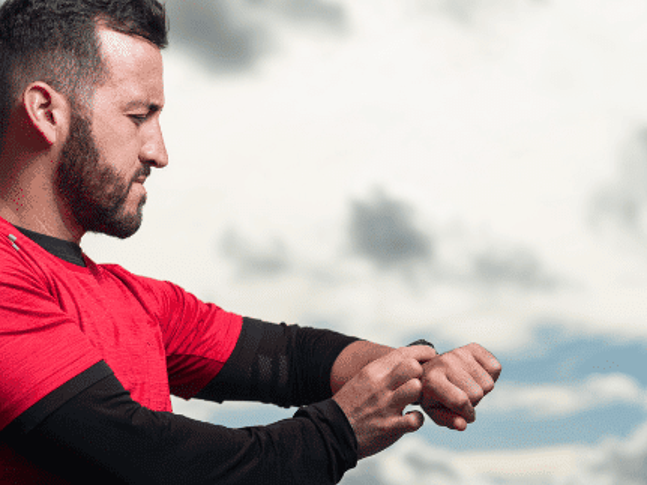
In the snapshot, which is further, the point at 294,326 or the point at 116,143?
the point at 294,326

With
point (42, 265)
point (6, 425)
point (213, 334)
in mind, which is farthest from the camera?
point (213, 334)

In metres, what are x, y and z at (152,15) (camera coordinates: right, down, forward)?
(-0.64, -0.85, 3.66)

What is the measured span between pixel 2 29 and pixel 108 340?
4.15 ft

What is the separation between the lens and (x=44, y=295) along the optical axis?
298cm

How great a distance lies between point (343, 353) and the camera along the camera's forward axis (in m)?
4.16

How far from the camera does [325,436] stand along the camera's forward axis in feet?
9.62

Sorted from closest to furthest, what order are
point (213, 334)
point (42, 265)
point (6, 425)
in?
point (6, 425), point (42, 265), point (213, 334)

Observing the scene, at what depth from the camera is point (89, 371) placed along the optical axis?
2.73m

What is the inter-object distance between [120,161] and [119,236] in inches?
12.9

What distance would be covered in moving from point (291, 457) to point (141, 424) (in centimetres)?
45

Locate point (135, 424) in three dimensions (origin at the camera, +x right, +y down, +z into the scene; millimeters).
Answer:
(-512, 496, 2676)

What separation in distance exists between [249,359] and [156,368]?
33.8 inches

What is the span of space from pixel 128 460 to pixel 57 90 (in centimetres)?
138

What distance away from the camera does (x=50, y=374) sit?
2.67 metres

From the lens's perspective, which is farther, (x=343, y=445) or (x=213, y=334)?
(x=213, y=334)

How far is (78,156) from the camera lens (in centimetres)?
336

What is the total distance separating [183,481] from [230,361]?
1522 millimetres

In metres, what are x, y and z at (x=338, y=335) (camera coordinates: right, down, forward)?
(0.07, 0.41, 4.28)

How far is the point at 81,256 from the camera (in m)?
3.54

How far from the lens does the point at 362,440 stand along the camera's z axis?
10.1 ft

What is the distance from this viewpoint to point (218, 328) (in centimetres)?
422

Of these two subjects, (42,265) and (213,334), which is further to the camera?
(213,334)
